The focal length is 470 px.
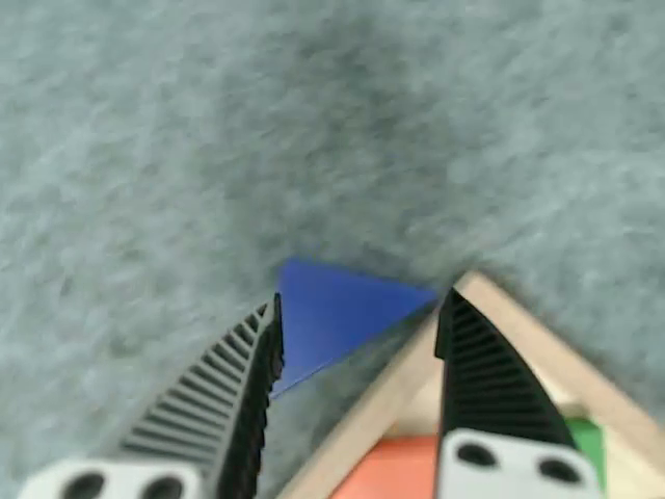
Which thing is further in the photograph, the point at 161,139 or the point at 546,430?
the point at 161,139

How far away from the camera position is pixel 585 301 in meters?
0.148

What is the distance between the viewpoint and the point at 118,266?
142 millimetres

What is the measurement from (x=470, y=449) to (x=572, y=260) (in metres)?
0.094

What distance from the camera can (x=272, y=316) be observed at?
0.113 metres

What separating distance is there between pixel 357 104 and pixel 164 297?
82mm

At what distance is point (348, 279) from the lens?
0.143 metres

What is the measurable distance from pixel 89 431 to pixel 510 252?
0.139m

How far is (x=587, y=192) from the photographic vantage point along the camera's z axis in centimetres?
14.5

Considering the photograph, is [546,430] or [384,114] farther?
[384,114]

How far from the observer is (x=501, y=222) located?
5.70 inches

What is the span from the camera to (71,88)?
0.140m

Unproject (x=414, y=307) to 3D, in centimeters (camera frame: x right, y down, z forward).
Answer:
(2.8, 1.9, 14.3)

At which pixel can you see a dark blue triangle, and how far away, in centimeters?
[333, 300], 14.3 centimeters

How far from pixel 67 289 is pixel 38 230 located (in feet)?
0.065

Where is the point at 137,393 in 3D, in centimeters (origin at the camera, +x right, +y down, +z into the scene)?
(-5.5, 4.4, 14.2)

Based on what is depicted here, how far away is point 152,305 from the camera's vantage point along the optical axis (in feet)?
0.464
